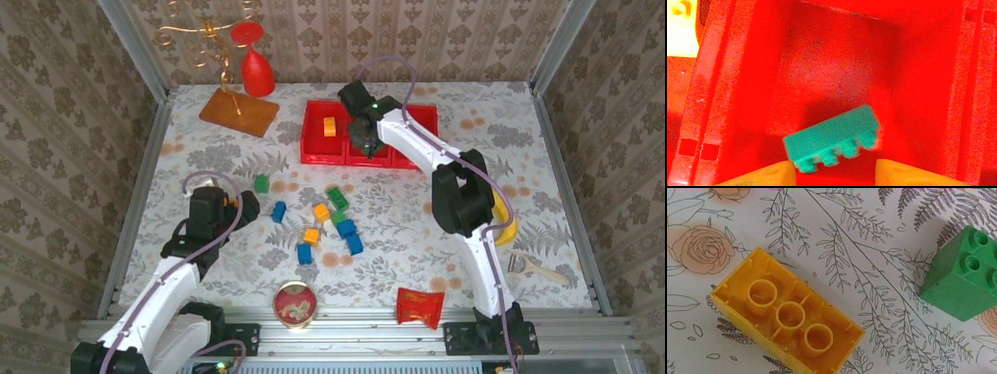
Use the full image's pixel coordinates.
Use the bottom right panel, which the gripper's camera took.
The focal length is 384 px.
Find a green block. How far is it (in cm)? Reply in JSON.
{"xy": [969, 272], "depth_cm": 18.5}
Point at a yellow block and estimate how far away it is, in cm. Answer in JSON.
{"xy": [786, 316], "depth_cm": 17.7}
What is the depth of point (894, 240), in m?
0.228
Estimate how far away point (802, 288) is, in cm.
17.8
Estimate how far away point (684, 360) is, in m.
0.173
